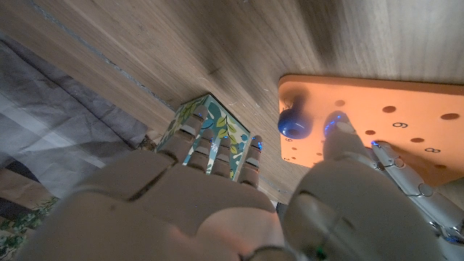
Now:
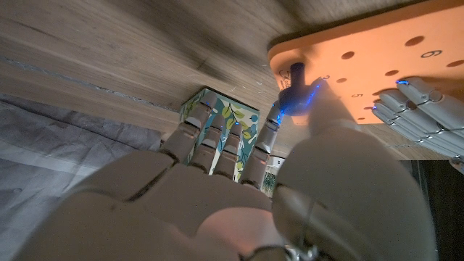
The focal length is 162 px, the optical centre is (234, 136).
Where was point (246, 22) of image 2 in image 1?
[261, 47]
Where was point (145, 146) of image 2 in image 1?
[127, 135]
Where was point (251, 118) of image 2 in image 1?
[241, 136]
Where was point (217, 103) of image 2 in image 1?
[215, 112]
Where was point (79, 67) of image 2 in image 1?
[100, 36]
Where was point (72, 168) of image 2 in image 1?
[40, 130]
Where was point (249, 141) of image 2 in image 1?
[234, 156]
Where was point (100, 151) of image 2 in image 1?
[79, 123]
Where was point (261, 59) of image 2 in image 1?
[265, 83]
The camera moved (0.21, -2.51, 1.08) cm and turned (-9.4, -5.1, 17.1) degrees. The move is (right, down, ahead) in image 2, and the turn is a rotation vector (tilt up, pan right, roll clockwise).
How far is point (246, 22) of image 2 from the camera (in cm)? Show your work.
Match in image 1: (261, 47)
Lens distortion: small, but non-square pixels can throw off triangulation
Depth: about 12.8 cm
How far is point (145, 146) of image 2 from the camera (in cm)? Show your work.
Match in image 1: (127, 135)
Lens distortion: small
Corrected for the turn = (127, 135) rotated by (9.4, 5.1, -17.1) degrees = (147, 137)
Parallax in y = 137 - 146 = -9 px, too small to triangulate
Depth: about 54.1 cm
